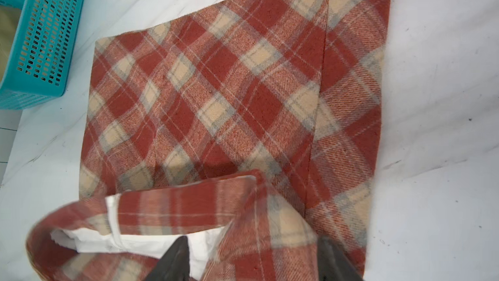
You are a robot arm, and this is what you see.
On which side, left or right, of the fingers is the plaid cloth near [236, 97]? Tell me briefly.

Easy: left.

How far in front of the tool tip does the plaid cloth near [236, 97] sit along the gripper's axis, ignoring sideways offset? Roughly is fine. Tell me briefly.

203 millimeters more.

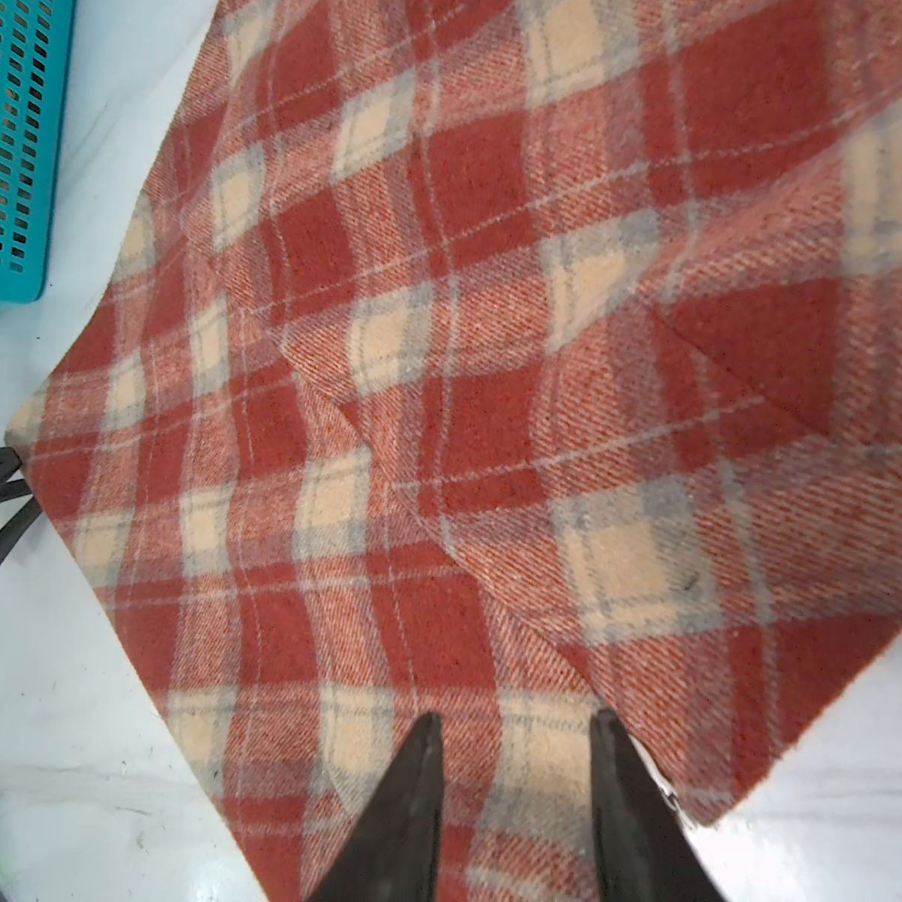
On which side, left or right, of the fingers is the plaid cloth near [606, 321]? Tell me briefly.

Easy: right.

How far in front of the tool tip does the plaid cloth near [606, 321] sit along the gripper's axis, ignoring sideways offset? Roughly is fine. Tell me briefly.

87 millimeters more.

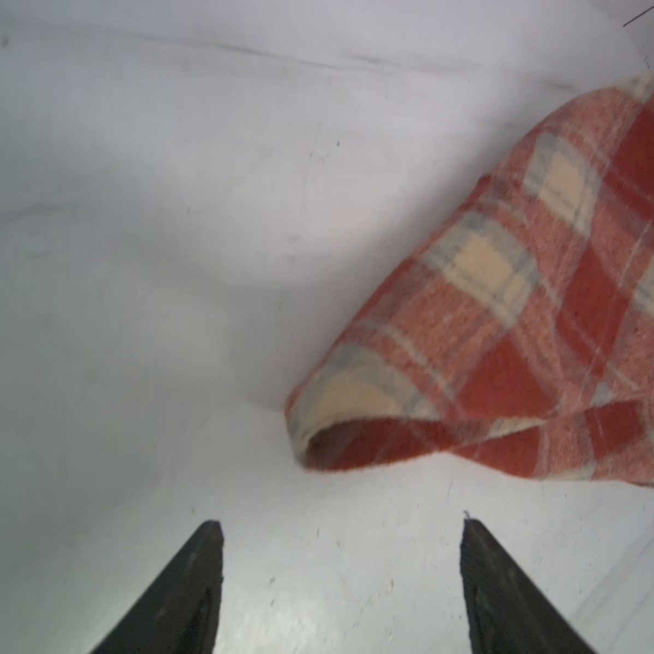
On which side, left or right, of the fingers is the plaid cloth near [628, 271]? Tell me briefly.

Easy: right.

How far in front of the tool tip does the plaid cloth near [628, 271] sit along the gripper's axis, ignoring sideways offset? Roughly is fine. Tell me briefly.

130 millimeters more.

